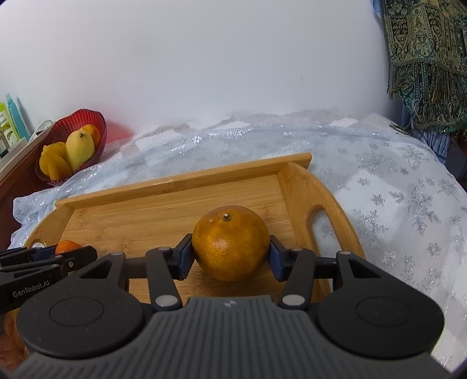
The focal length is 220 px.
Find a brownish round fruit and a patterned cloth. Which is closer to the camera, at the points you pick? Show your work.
Brownish round fruit: at (231, 237), depth ≈ 11.5 cm
Patterned cloth: at (404, 205), depth ≈ 18.3 cm
Compare the depths: 11.5 < 18.3
Closer: brownish round fruit
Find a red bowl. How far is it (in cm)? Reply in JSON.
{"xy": [76, 120], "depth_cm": 45.6}
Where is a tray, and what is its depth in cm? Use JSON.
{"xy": [133, 219], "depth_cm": 23.3}
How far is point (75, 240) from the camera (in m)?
0.222
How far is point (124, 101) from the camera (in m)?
0.495
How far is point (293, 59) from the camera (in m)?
0.419
